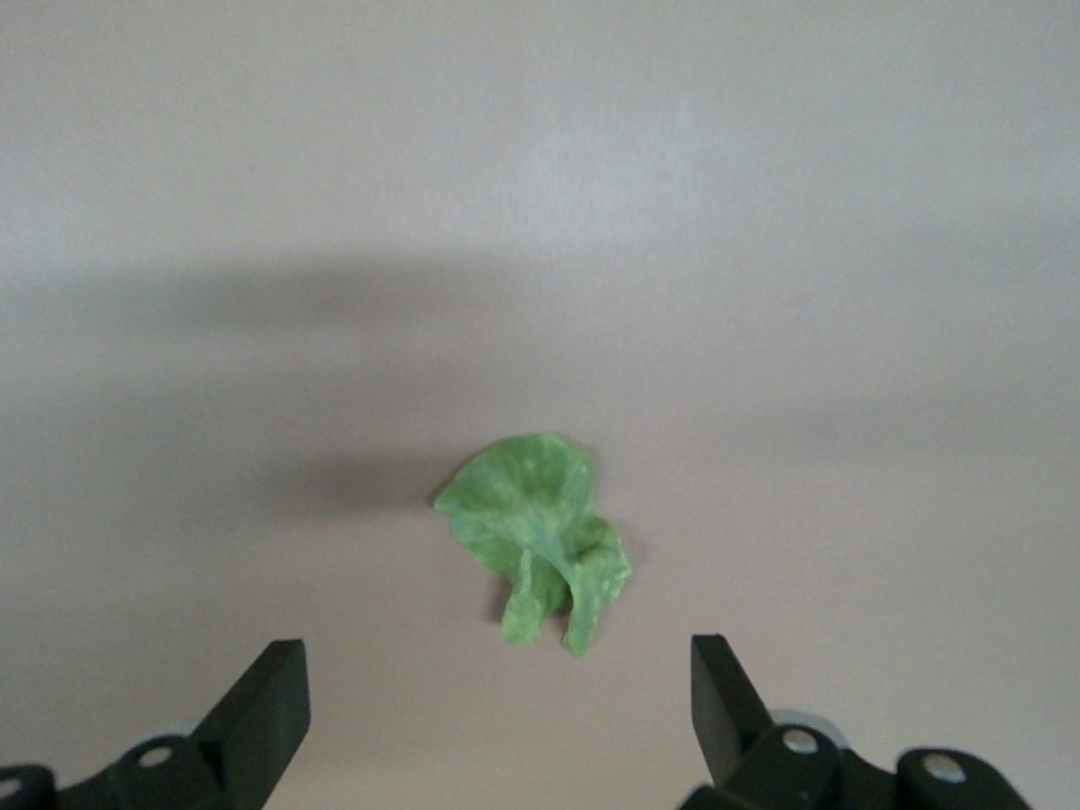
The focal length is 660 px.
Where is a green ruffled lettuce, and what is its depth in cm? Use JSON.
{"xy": [540, 540], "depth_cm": 33.3}
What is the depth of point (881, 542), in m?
0.383
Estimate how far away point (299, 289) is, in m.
0.321
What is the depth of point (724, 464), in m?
0.363
